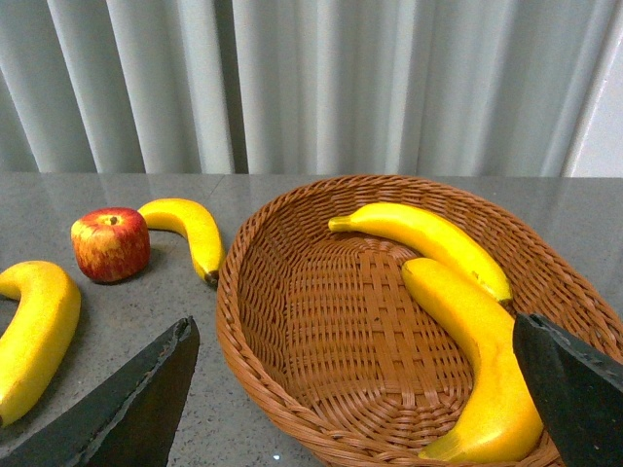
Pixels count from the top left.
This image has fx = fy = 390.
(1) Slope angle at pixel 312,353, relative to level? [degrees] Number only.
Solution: 2
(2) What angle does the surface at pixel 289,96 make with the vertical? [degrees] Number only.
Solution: 3
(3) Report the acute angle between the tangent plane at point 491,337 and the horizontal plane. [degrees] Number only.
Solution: 18
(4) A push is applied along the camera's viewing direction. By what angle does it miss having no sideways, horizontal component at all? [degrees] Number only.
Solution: 61
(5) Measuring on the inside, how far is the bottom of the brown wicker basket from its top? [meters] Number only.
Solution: 0.059
